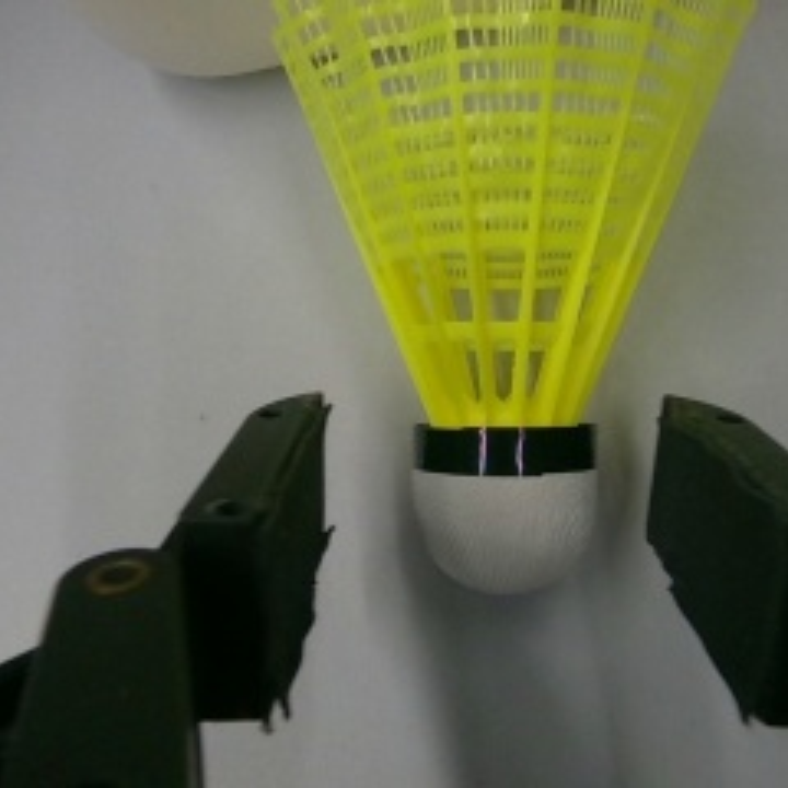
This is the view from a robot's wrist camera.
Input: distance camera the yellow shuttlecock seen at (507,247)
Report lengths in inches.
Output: 3.5 inches.
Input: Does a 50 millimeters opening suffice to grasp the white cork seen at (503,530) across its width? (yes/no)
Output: Yes.
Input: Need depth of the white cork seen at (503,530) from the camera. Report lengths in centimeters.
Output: 9.3 centimeters.
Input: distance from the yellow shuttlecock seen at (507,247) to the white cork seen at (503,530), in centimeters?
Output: 3.6 centimeters.
